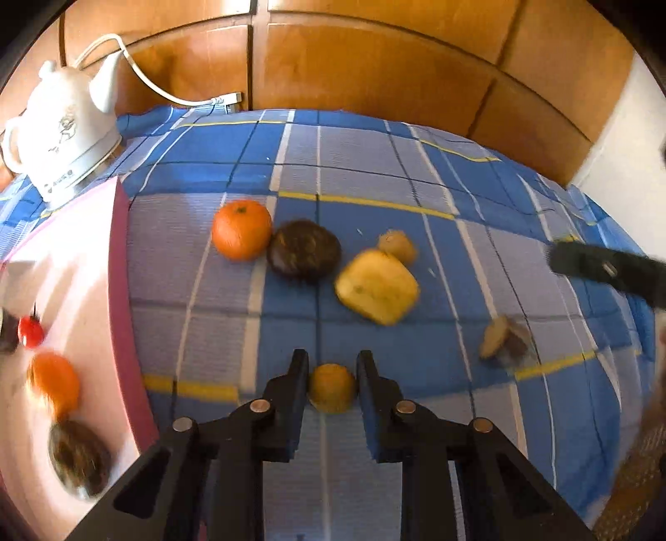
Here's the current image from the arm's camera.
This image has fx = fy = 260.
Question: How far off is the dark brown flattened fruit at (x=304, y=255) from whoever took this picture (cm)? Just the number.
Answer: 14.5

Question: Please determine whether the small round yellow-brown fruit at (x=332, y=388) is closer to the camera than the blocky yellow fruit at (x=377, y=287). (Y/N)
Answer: Y

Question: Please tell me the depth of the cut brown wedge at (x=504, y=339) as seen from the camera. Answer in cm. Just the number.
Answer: 13.0

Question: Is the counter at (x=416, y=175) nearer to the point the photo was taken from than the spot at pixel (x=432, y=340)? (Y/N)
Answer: N

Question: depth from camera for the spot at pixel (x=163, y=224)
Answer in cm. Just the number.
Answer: 16.6

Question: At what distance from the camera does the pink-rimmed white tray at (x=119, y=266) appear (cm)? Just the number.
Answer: 12.4

